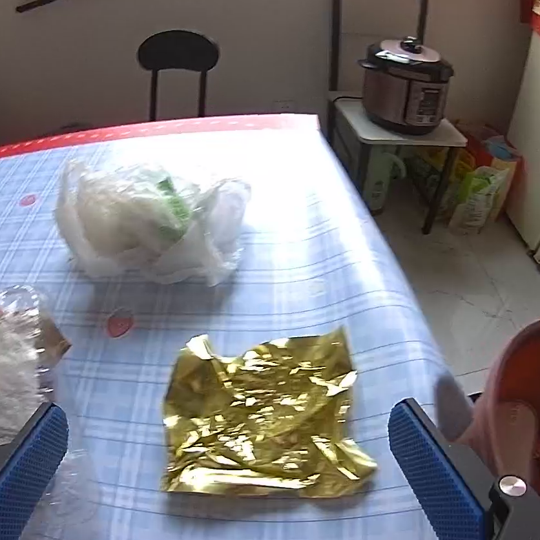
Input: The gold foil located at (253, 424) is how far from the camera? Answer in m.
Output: about 0.263 metres
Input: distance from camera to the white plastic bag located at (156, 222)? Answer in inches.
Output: about 13.1 inches
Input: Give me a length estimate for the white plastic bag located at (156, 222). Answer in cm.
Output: about 17.3 centimetres
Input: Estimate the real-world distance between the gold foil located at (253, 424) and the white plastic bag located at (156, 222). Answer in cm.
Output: about 18.2 centimetres
